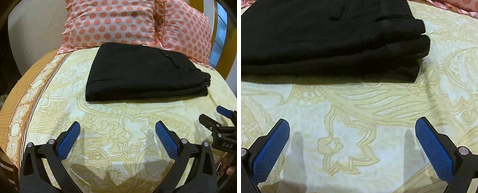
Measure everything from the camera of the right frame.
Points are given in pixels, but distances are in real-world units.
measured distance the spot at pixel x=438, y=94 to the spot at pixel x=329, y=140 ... 0.110 m
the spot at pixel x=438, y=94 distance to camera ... 0.137 m
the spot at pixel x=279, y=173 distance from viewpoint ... 0.098 m
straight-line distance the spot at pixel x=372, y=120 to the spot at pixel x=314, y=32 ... 0.122 m
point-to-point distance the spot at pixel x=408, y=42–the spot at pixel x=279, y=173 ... 0.163 m
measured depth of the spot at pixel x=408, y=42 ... 0.135 m
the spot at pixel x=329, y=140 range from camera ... 0.119 m
